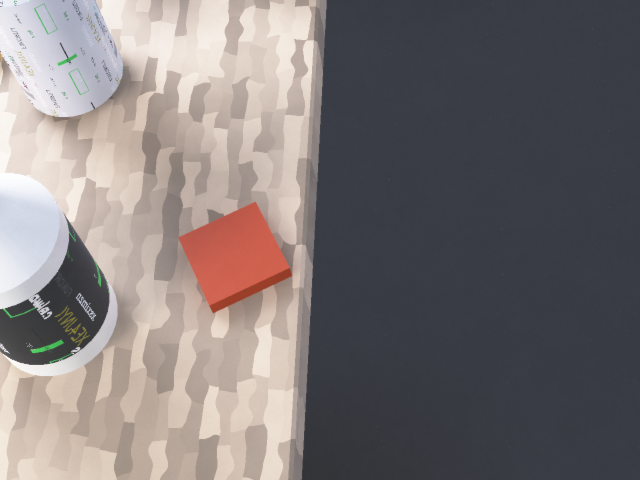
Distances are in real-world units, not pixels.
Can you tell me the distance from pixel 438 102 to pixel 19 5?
109.1cm

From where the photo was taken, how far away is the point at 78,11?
0.612 meters

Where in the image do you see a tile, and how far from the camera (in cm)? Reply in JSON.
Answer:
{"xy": [235, 257], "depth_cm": 60.2}

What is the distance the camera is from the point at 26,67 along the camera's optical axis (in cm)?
62.8

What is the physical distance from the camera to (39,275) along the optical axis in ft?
1.699

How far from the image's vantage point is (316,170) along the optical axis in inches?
26.01

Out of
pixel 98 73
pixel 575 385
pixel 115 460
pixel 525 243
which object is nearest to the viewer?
pixel 115 460

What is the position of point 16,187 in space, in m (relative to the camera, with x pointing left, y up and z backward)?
(0.139, 0.024, -0.521)

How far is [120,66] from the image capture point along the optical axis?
2.212 feet

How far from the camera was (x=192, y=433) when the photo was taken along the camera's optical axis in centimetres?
56.7

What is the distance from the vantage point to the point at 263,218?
61.1cm

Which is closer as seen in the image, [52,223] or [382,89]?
[52,223]

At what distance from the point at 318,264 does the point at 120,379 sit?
0.940 meters

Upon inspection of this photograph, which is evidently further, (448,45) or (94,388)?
(448,45)

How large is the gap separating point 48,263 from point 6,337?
0.182 feet

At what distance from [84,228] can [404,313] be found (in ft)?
2.864

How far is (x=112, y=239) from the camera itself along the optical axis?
62.9 centimetres

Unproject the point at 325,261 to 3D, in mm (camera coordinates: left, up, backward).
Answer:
(-7, -29, -1521)
